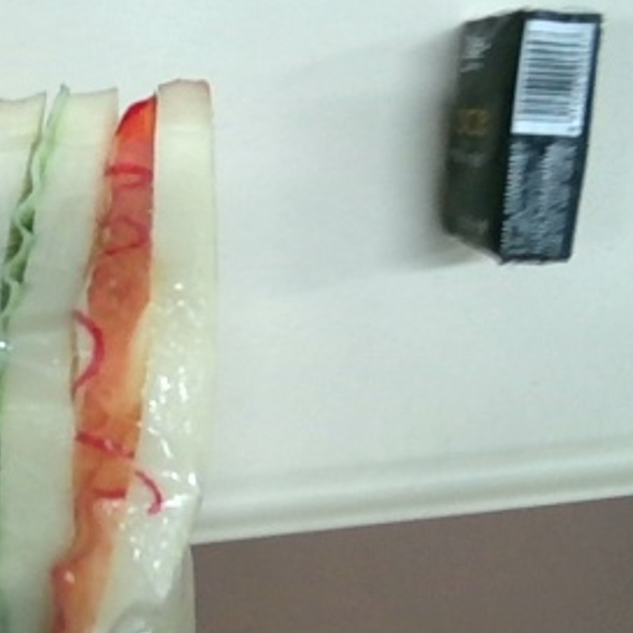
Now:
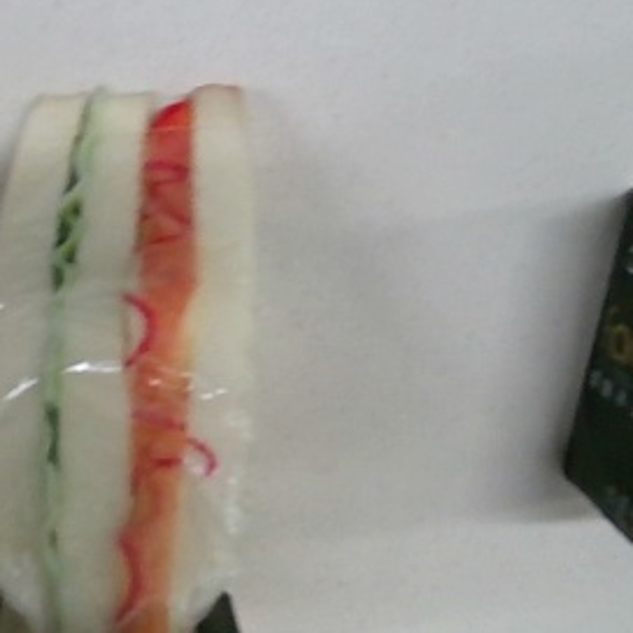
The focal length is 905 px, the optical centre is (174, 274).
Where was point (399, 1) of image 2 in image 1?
out of view
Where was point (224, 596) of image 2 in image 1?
on the gripper
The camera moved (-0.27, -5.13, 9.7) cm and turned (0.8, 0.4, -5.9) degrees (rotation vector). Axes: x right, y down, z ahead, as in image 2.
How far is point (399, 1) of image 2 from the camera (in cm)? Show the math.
Match in image 1: out of view, so can't triangulate
Depth: about 20.4 cm
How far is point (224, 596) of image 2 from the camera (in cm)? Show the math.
Match in image 1: it moves with the camera, so can't triangulate
Depth: about 14.5 cm
